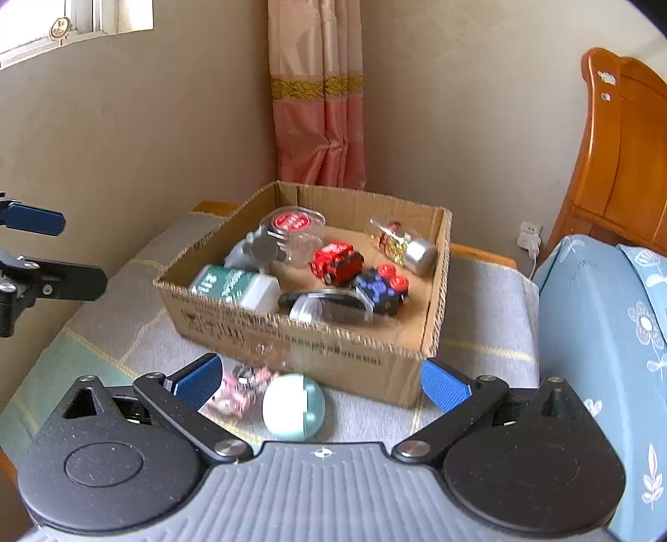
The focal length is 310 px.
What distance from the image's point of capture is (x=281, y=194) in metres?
0.44

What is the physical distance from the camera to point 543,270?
80.3 cm

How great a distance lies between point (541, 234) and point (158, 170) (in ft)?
3.92

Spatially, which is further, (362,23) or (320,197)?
(362,23)

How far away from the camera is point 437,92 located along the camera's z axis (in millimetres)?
795

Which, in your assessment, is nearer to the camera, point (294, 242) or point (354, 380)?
point (354, 380)

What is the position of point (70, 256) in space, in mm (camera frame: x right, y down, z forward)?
(-379, -45, 353)

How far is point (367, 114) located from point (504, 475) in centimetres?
108.6

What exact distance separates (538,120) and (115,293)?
1162 millimetres

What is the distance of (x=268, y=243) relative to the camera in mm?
312

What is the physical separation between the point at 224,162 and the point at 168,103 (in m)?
0.22

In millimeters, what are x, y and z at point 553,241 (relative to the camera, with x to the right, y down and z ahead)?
(753, -147, 798)

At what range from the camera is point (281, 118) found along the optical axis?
0.71 m

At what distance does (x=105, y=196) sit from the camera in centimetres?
38.9

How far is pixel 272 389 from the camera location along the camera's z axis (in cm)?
25.1

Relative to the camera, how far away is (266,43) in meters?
0.62

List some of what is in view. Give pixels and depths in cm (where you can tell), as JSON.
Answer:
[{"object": "mint egg-shaped case", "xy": [294, 406], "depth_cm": 23.5}, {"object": "window", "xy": [79, 24]}]

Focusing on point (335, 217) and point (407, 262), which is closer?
point (407, 262)
